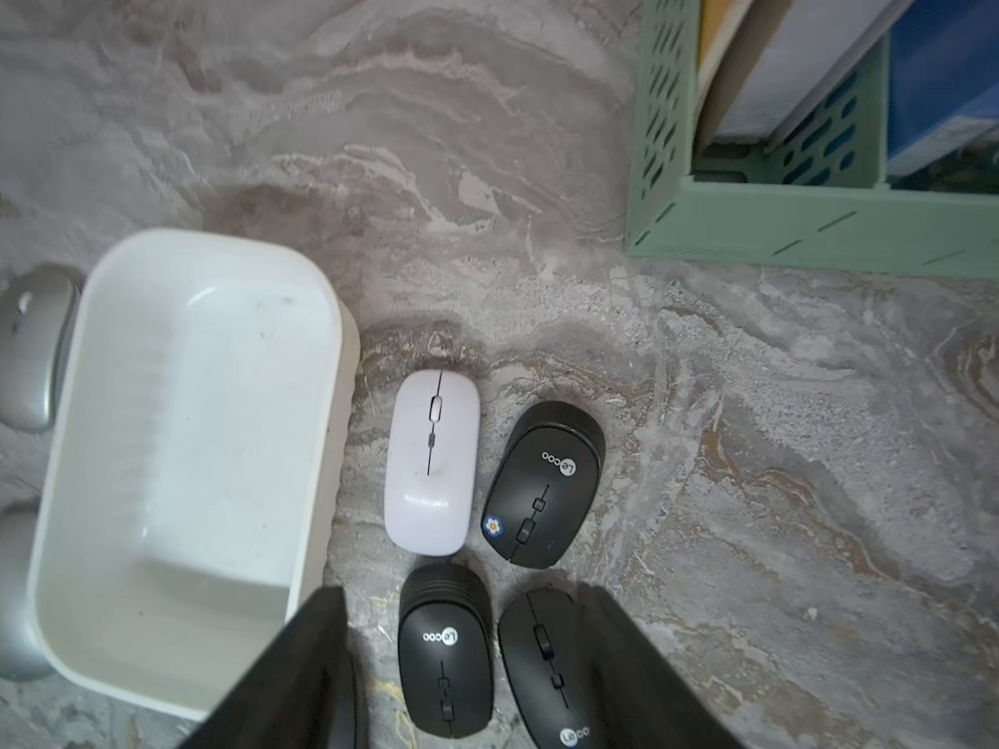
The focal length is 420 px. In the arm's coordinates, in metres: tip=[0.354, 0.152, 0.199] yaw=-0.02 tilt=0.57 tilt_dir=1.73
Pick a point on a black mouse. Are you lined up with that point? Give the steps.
Black mouse: at (547, 477)
Going straight down, the gripper lands at: (496, 485)
Error right in the image: about 0.031 m
Error up in the image: about 0.008 m
Image right, in the arm's axes = (cos(yaw), sin(yaw)) = (cos(-0.02), sin(-0.02)) = (1.000, -0.020)
Image up, in the arm's axes = (-sin(yaw), cos(yaw)) = (0.020, 1.000)
Move = error right * image right + error up * image up = 0.031 * (1.000, -0.020) + 0.008 * (0.020, 1.000) = (0.031, 0.007) m
Target = tip + move = (0.354, 0.152) + (0.031, 0.007) = (0.385, 0.159) m
Distance to move = sqrt(0.031^2 + 0.007^2) = 0.032 m
Lined up (within 0.02 m)? 0.032 >= 0.02, so no
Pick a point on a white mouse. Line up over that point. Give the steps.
White mouse: at (434, 417)
Going straight down, the gripper lands at: (496, 485)
Error right in the image: about -0.039 m
Error up in the image: about 0.040 m
Image right, in the arm's axes = (cos(yaw), sin(yaw)) = (cos(-0.02), sin(-0.02)) = (1.000, -0.020)
Image up, in the arm's axes = (-sin(yaw), cos(yaw)) = (0.020, 1.000)
Move = error right * image right + error up * image up = -0.039 * (1.000, -0.020) + 0.040 * (0.020, 1.000) = (-0.038, 0.041) m
Target = tip + move = (0.354, 0.152) + (-0.038, 0.041) = (0.316, 0.193) m
Distance to move = sqrt((-0.038)^2 + 0.041^2) = 0.056 m
Lined up to begin with (within 0.02 m)? 0.056 >= 0.02, so no
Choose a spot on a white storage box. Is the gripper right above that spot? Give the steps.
White storage box: at (181, 547)
Going straight down, the gripper lands at: (496, 485)
Error right in the image: about -0.225 m
Error up in the image: about -0.049 m
Image right, in the arm's axes = (cos(yaw), sin(yaw)) = (cos(-0.02), sin(-0.02)) = (1.000, -0.020)
Image up, in the arm's axes = (-sin(yaw), cos(yaw)) = (0.020, 1.000)
Move = error right * image right + error up * image up = -0.225 * (1.000, -0.020) + (-0.049) * (0.020, 1.000) = (-0.226, -0.044) m
Target = tip + move = (0.354, 0.152) + (-0.226, -0.044) = (0.128, 0.108) m
Distance to move = sqrt((-0.226)^2 + (-0.044)^2) = 0.230 m
Lined up (within 0.02 m)? 0.230 >= 0.02, so no
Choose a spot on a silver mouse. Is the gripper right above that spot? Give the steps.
Silver mouse: at (35, 313)
Going straight down, the gripper lands at: (496, 485)
Error right in the image: about -0.345 m
Error up in the image: about 0.110 m
Image right, in the arm's axes = (cos(yaw), sin(yaw)) = (cos(-0.02), sin(-0.02)) = (1.000, -0.020)
Image up, in the arm's axes = (-sin(yaw), cos(yaw)) = (0.020, 1.000)
Move = error right * image right + error up * image up = -0.345 * (1.000, -0.020) + 0.110 * (0.020, 1.000) = (-0.343, 0.117) m
Target = tip + move = (0.354, 0.152) + (-0.343, 0.117) = (0.011, 0.269) m
Distance to move = sqrt((-0.343)^2 + 0.117^2) = 0.362 m
Lined up (within 0.02 m)? 0.362 >= 0.02, so no
